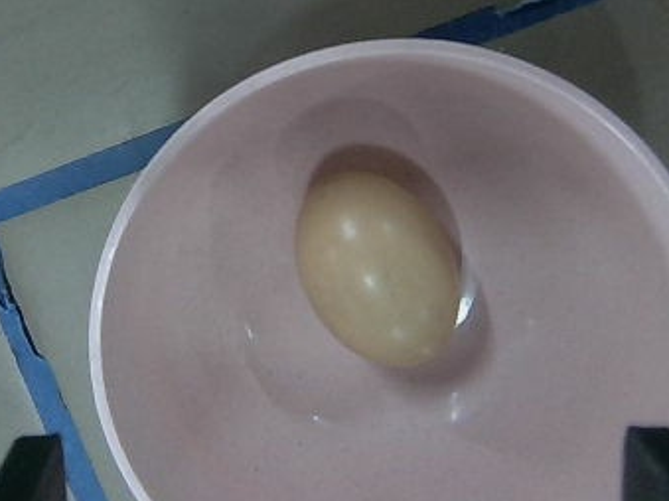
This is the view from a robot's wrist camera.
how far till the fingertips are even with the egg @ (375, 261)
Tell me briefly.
The approach depth from the fingertips to the egg @ (375, 261) is about 3.5in.

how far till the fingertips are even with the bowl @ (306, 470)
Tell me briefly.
The approach depth from the fingertips to the bowl @ (306, 470) is about 4.0in.

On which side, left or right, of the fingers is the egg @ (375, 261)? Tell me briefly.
The side of the gripper that the egg @ (375, 261) is on is the right.

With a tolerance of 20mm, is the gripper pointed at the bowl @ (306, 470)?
no

